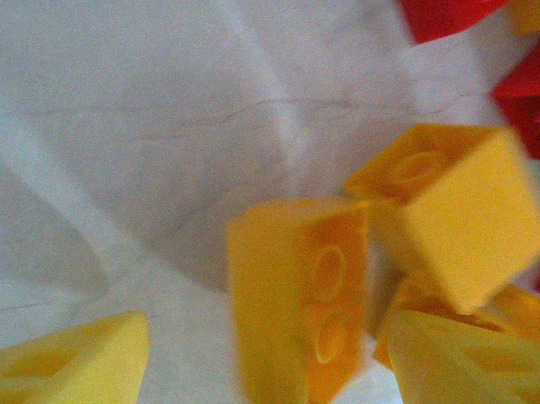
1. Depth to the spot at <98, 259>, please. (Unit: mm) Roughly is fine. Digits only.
93
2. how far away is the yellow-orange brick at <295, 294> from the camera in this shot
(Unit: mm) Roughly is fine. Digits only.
71
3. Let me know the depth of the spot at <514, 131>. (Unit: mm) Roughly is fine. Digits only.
111
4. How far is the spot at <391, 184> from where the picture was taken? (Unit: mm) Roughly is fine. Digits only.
89
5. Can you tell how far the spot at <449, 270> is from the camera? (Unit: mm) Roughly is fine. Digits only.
81
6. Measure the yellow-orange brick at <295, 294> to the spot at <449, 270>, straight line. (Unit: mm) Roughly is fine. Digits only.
40
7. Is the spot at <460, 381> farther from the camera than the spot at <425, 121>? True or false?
False.
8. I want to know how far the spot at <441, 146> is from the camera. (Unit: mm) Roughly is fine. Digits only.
88
